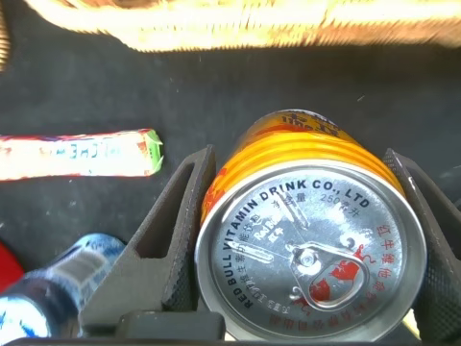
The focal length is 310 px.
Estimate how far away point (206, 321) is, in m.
0.065
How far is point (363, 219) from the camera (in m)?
0.087
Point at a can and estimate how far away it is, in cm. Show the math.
Position in the image: (311, 244)
Edge pixels: (202, 225), (420, 225)
Apparent size = 420 - 202 = 218 px
Real size: about 6.0 cm
Distance from the camera = focal length * real size / apparent size = 310 * 6.0 / 218 = 8.5 cm
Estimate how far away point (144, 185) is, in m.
0.219
